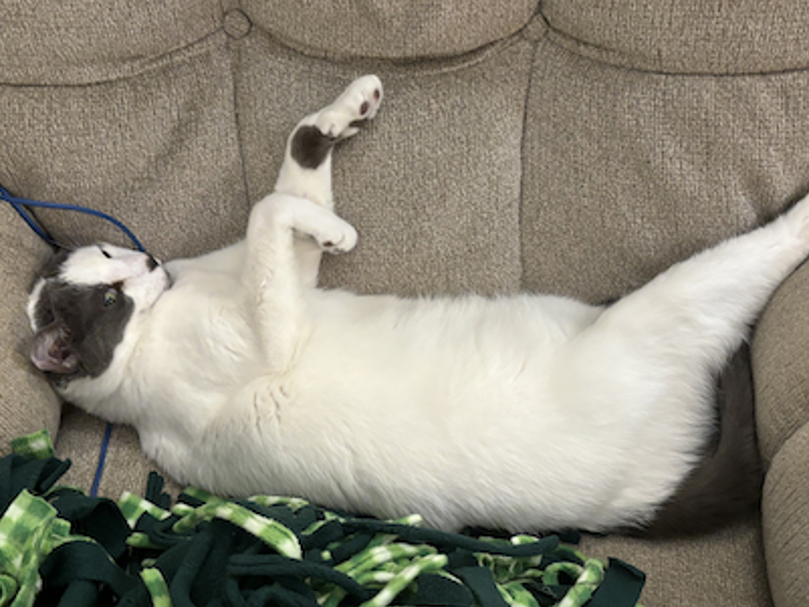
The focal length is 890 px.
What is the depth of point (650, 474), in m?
0.57
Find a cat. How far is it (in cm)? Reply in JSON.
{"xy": [434, 368], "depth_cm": 60.5}
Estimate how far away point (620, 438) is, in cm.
56.4
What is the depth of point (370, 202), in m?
0.65
